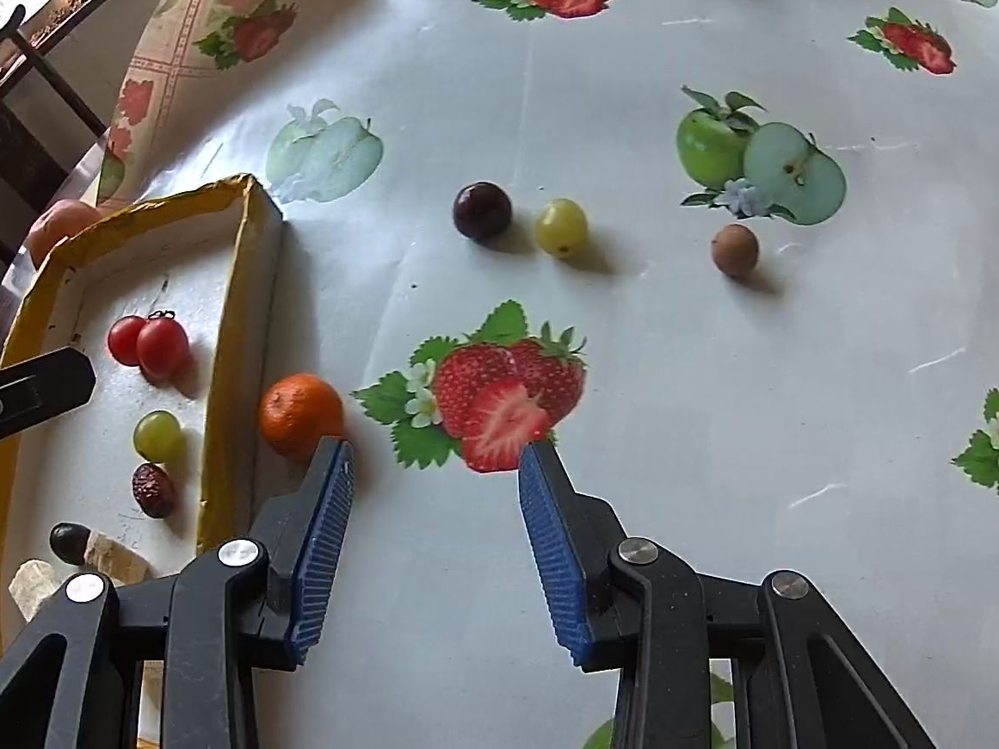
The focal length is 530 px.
Could a parallel gripper set to 0.04 m close around the green grape located at (562, 225)? Reply YES or NO.
YES

Which has the larger distance to the camera, the small brown fruit located at (734, 245) or the green grape located at (562, 225)?
The green grape, I'd say.

